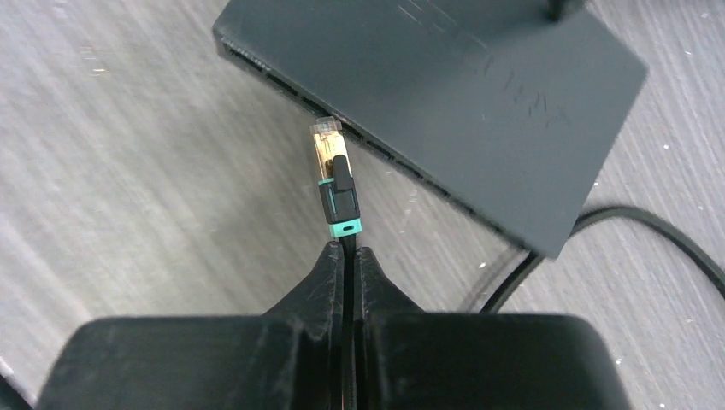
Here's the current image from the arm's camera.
foreground pick, the surface at (32, 26) vs the surface at (689, 121): The surface at (32, 26).
the surface at (433, 247) to the surface at (192, 159) straight line: 0.107 metres.
the surface at (132, 310) ↔ the surface at (689, 121) distance: 0.294 metres.
the surface at (132, 310) distance to camera: 0.136 metres.
the surface at (433, 247) camera distance: 0.168 metres.
the surface at (515, 183) distance from lens: 0.149 metres.
